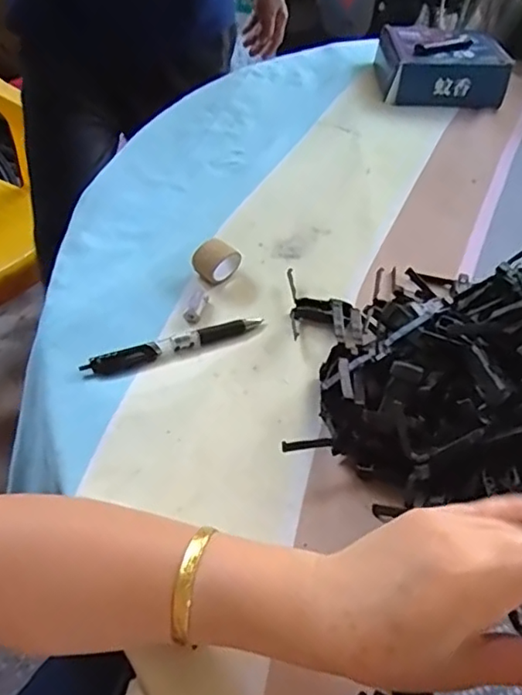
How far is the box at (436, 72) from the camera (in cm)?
77.2
